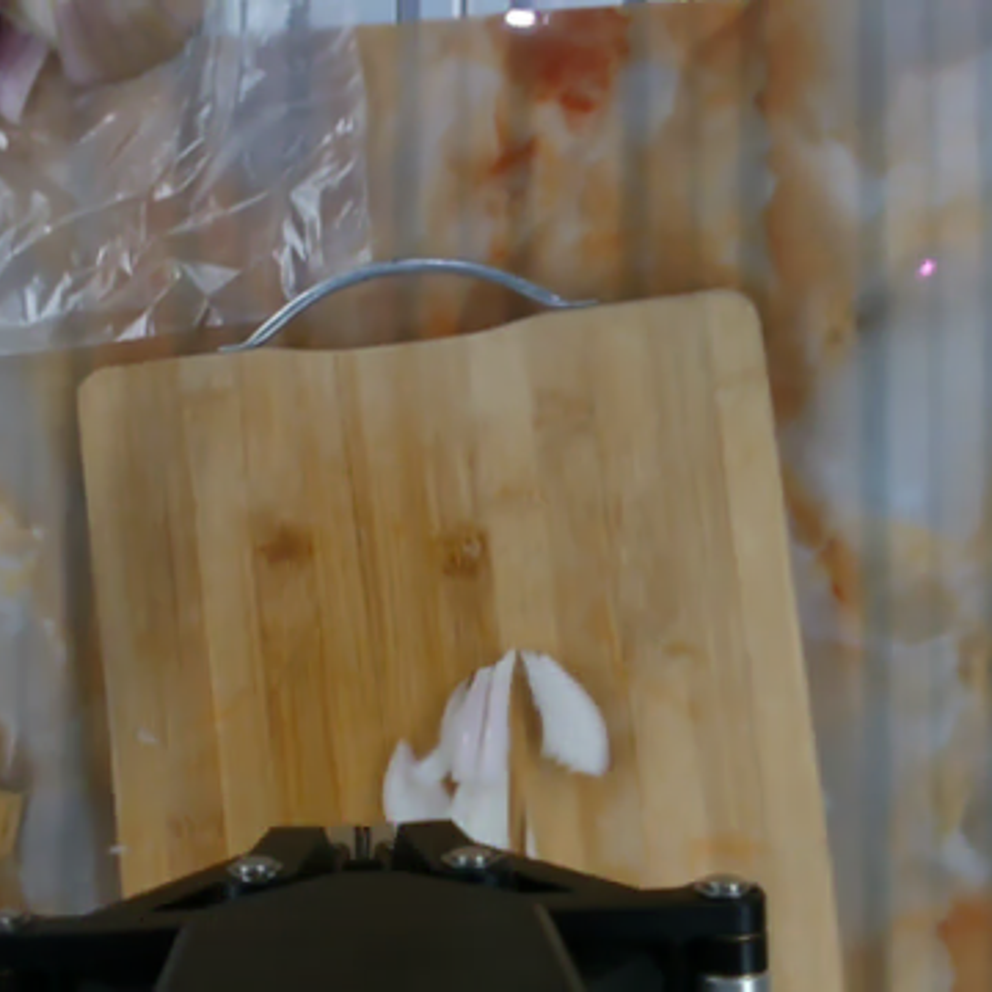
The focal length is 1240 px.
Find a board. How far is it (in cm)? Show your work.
Position in the image: (392, 511)
Edges: (111, 722), (797, 637)
Apparent size = √((797 - 111)² + (722 - 637)²) = 691 px
True size ≈ 23.5 cm
Distance = focal length × true size / apparent size = 1240 × 23.5 / 691 = 42.2 cm
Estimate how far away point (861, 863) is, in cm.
42.5
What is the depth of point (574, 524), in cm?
42.0
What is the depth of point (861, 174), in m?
0.43
